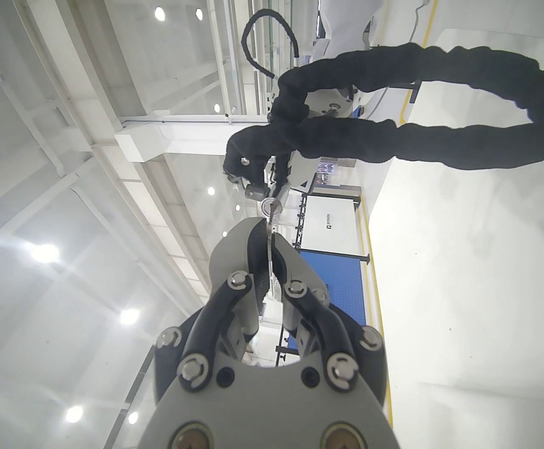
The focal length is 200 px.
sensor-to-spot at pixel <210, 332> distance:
0.07m
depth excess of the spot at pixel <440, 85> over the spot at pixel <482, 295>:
0.14m
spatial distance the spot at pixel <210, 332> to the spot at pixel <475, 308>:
0.35m
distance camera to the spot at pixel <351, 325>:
0.08m
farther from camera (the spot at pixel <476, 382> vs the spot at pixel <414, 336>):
the spot at pixel <414, 336>
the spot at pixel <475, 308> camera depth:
0.25m
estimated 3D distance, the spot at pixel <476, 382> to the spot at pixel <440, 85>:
0.53m
